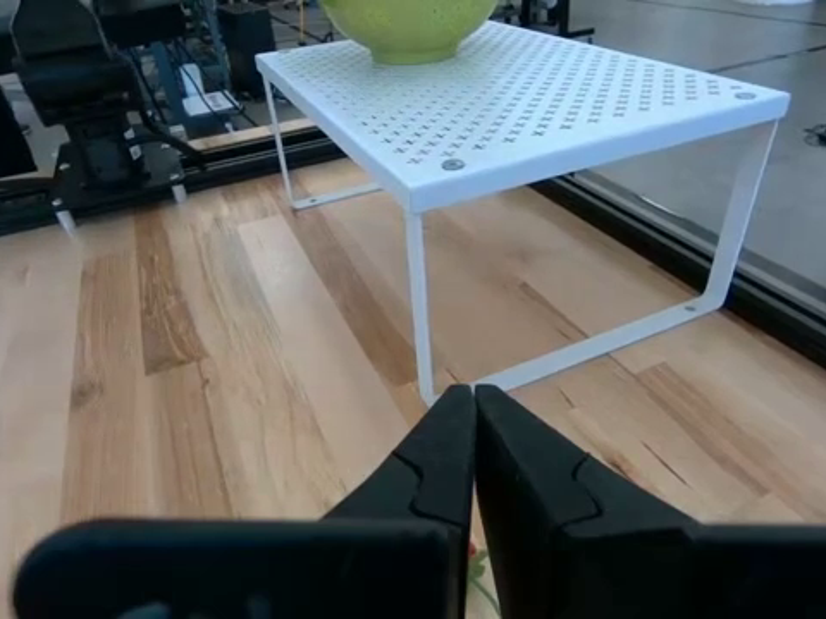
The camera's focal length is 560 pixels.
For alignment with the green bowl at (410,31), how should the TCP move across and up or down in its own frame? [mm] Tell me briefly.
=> You'd move 20 millimetres to the left and 100 millimetres up.
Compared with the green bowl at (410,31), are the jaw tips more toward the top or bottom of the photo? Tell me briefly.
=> The jaw tips are nearer the bottom of the photo than the green bowl at (410,31).
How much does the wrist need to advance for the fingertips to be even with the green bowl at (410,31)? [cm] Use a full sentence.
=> Only counting the approach direction, the green bowl at (410,31) is forward of the fingertip plane by 31.8 centimetres.
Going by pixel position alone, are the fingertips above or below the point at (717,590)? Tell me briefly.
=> The fingertips appear above the point at (717,590) in the picture.
